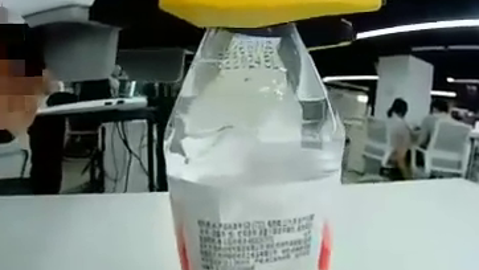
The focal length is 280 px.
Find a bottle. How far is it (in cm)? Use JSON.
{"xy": [256, 136], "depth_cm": 6.6}
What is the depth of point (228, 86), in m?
0.07
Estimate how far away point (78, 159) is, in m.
1.91
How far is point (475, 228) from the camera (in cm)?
38.2
